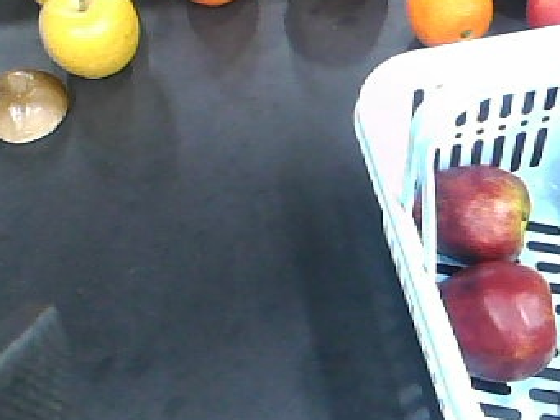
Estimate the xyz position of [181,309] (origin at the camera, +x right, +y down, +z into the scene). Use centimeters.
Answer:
(-6.9, 7.0, 58.6)

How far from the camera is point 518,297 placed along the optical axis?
1.628 ft

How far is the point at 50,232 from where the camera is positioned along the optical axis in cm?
62.9

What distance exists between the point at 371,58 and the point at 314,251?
0.206m

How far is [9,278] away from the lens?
0.609 m

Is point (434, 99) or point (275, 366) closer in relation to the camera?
point (434, 99)

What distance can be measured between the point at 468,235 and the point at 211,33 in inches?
12.94

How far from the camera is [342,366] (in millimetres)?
556

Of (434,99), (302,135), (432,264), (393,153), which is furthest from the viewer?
(302,135)

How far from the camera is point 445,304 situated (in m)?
0.510

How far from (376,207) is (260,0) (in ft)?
0.852

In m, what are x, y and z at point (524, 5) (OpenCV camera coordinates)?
(0.228, -0.191, 0.739)

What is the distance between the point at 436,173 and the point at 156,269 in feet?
0.707

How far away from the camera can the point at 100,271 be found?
60.8 cm

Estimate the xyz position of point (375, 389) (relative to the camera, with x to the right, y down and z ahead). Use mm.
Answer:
(63, 119, 546)

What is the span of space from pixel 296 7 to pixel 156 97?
16.5 cm

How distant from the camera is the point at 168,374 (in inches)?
22.05

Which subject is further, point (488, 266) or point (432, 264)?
point (488, 266)

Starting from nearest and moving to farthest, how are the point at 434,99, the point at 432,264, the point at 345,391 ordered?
1. the point at 434,99
2. the point at 432,264
3. the point at 345,391

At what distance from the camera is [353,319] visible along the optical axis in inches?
22.64

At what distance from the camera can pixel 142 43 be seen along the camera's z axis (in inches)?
29.13

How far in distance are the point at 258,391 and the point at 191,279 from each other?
99mm

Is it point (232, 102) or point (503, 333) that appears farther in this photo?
point (232, 102)
